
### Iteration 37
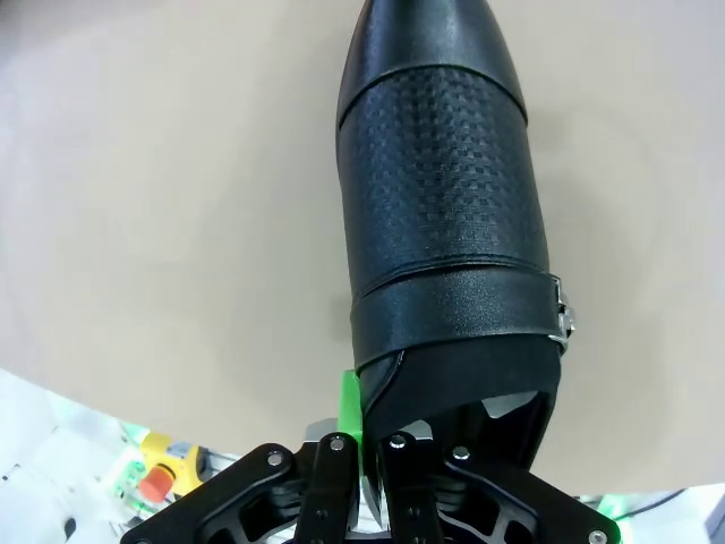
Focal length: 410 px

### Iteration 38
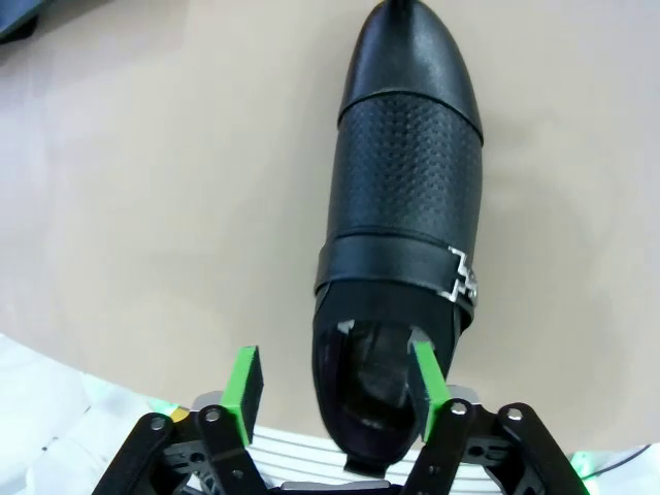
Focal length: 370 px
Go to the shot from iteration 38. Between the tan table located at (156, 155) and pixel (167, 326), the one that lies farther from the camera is pixel (167, 326).
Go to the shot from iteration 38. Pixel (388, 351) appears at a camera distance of 7 in.
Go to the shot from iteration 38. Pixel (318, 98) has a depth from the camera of 9 in.
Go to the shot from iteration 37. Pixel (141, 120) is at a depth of 9 in.
